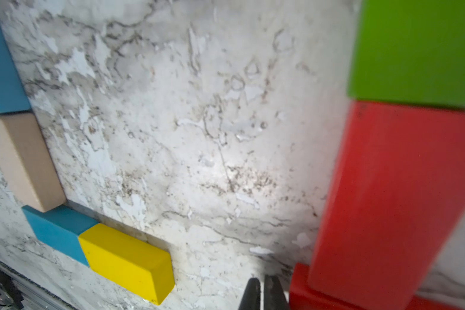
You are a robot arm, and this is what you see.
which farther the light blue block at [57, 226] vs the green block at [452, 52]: The light blue block.
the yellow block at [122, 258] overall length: 6.6 cm.
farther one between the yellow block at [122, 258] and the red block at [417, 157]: The yellow block.
